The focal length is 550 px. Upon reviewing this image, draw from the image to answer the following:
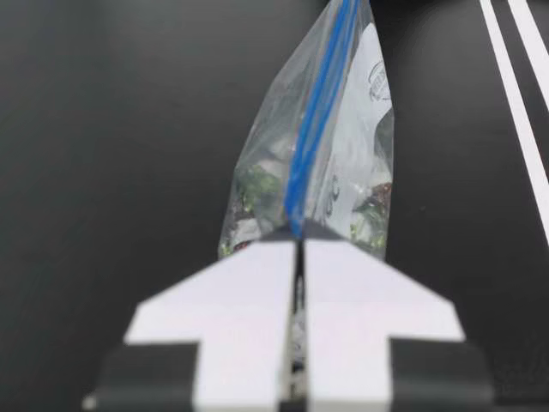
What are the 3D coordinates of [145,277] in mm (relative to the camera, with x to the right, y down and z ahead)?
(-78, 40, 292)

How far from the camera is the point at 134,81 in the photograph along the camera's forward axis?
0.395 metres

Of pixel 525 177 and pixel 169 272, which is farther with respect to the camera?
pixel 525 177

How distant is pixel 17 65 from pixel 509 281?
365 millimetres

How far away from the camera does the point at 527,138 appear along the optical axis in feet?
1.297

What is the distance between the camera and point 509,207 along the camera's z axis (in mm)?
350

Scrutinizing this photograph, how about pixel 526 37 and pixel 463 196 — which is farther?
pixel 526 37

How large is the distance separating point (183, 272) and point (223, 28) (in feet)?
0.775

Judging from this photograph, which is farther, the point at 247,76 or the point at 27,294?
the point at 247,76

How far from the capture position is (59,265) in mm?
293

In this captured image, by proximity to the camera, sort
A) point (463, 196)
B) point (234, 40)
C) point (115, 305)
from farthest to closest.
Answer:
1. point (234, 40)
2. point (463, 196)
3. point (115, 305)

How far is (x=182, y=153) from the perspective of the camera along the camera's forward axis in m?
0.352

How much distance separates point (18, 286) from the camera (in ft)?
0.928

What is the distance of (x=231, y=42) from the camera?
1.430 ft

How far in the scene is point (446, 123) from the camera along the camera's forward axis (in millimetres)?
400

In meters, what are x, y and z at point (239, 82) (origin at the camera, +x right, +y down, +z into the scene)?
(-0.038, -0.089, 0.403)

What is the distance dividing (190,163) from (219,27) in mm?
156

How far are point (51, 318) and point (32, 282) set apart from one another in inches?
1.00

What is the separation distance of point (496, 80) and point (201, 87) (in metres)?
0.233

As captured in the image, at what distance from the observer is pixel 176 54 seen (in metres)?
0.420

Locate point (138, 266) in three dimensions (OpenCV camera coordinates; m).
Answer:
(-0.083, 0.034, 0.296)

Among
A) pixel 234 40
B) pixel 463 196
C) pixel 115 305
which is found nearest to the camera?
pixel 115 305

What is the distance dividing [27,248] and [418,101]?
0.936ft
